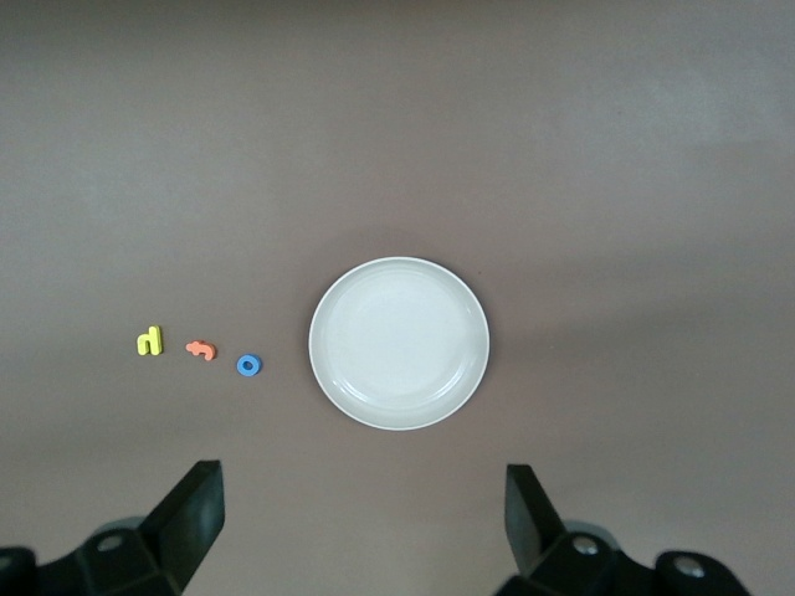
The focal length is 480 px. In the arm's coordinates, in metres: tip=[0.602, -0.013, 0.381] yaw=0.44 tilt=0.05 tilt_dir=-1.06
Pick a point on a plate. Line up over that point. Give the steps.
Plate: pixel (399, 332)
Going straight down, the gripper lands at: (386, 298)
Offset right in the image ~ 0.014 m
Offset up in the image ~ -0.039 m
Image right, in the arm's axes = (cos(yaw), sin(yaw)) = (cos(0.44), sin(0.44)) = (0.905, 0.426)
Image up, in the arm's axes = (-sin(yaw), cos(yaw)) = (-0.426, 0.905)
Move = offset right * image right + offset up * image up = 0.014 * (0.905, 0.426) + (-0.039) * (-0.426, 0.905) = (0.029, -0.029) m
Goal = tip + move = (0.602, -0.013) + (0.029, -0.029) = (0.631, -0.042) m
Length of the move = sqrt(0.029**2 + (-0.029)**2) = 0.041 m
Lined up before the move (within 0.02 m)? 0.041 >= 0.02, so no
